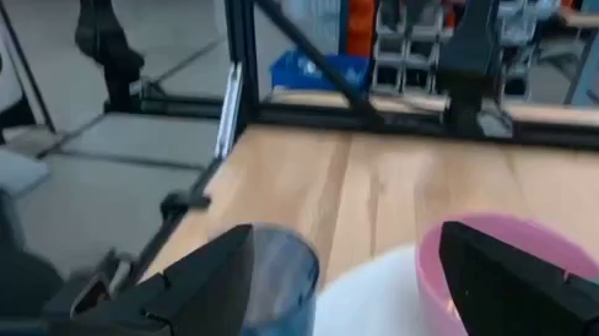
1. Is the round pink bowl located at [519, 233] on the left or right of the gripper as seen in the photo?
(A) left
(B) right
B
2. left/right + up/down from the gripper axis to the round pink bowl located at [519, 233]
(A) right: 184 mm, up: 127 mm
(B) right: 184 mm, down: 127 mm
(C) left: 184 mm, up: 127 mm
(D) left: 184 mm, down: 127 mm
B
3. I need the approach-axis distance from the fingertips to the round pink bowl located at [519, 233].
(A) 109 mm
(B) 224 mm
B
